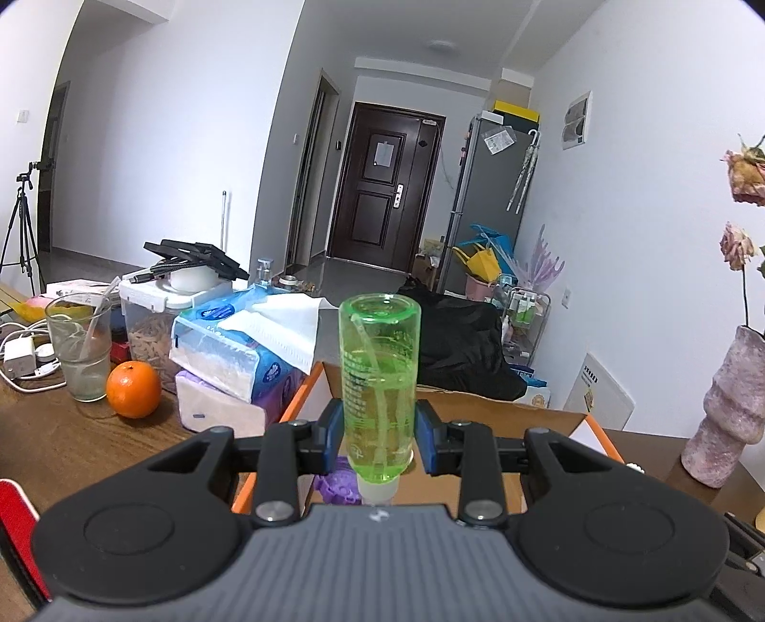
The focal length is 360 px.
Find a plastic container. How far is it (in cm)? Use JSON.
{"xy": [378, 325], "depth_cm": 13.0}
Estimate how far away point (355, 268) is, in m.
4.441
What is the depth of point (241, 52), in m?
2.041
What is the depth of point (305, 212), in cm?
373.8
